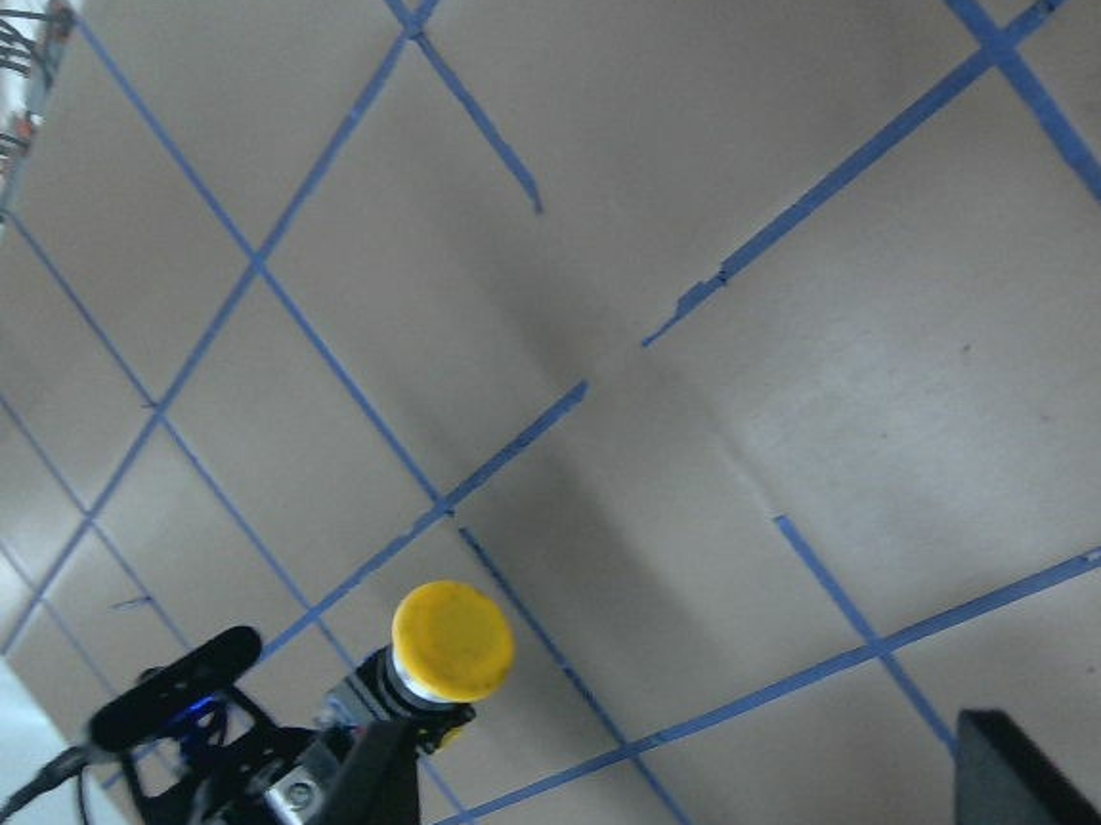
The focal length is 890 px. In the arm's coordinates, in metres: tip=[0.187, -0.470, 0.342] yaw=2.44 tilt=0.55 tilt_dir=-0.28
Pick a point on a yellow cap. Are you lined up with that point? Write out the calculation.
Yellow cap: pixel (452, 640)
Going straight down, the gripper lands at: (975, 327)
Gap right in the picture ≈ -0.212 m
Gap up in the picture ≈ -0.145 m
Picture right, in the arm's axes = (cos(yaw), sin(yaw)) = (cos(2.44), sin(2.44)) = (-0.764, 0.645)
Picture up, in the arm's axes = (-sin(yaw), cos(yaw)) = (-0.645, -0.764)
Move = gap right * picture right + gap up * picture up = -0.212 * (-0.764, 0.645) + (-0.145) * (-0.645, -0.764) = (0.255, -0.026) m
Target = tip + move = (0.187, -0.470) + (0.255, -0.026) = (0.442, -0.496) m
Distance to move = sqrt(0.255^2 + (-0.026)^2) = 0.256 m
Lined up (within 0.02 m)? 0.256 >= 0.02, so no
